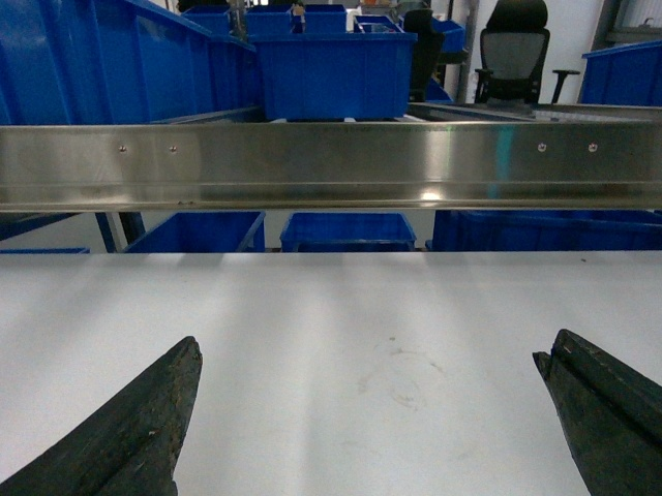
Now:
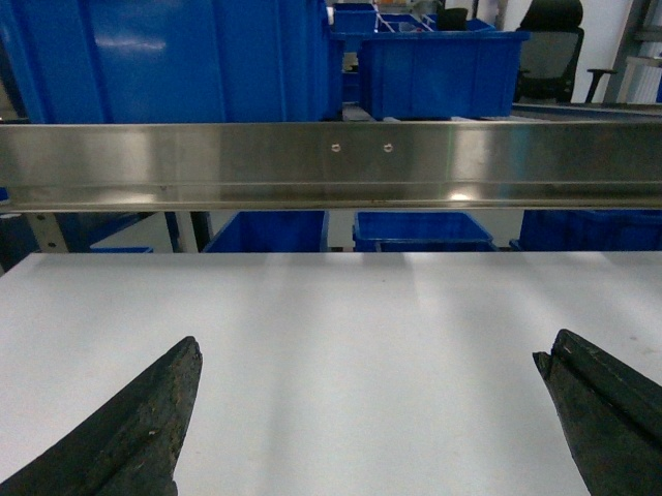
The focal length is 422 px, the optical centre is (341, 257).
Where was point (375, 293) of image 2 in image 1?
[170, 292]
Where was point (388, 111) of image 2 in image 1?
[280, 111]
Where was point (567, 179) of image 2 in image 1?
[357, 178]
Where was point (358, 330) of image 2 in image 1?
[128, 327]
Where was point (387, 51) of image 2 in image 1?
[273, 52]
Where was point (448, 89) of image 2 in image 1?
[339, 90]
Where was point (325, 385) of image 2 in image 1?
[56, 381]
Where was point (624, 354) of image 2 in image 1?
[372, 353]
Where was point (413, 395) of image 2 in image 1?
hidden
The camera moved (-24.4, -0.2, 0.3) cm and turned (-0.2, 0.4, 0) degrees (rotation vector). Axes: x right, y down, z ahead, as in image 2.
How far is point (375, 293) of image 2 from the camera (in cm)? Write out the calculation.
In image 1: (170, 292)
Lens distortion: small
With the camera's turn undone = (170, 292) rotated by (0.2, -0.4, 0) degrees = (167, 291)
Shift in x = 167 - 375 = -208 px
Pixels from centre = 167 - 341 = -174 px
Depth = (focal length * move right - pixels from centre * move ahead) / shift = (422 * (-24.4) - (-174) * 0.3) / (-208) = (-10296.8 - (-52.2)) / (-208) = -10244.6 / (-208) = 49.3 cm
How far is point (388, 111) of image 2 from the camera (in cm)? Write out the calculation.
In image 1: (280, 111)
Lens distortion: small
With the camera's turn undone = (280, 111) rotated by (0.2, -0.4, 0) degrees = (277, 109)
Shift in x = 277 - 388 = -111 px
Pixels from centre = 277 - 341 = -64 px
Depth = (focal length * move right - pixels from centre * move ahead) / shift = (422 * (-24.4) - (-64) * 0.3) / (-111) = (-10296.8 - (-19.2)) / (-111) = -10277.6 / (-111) = 92.6 cm
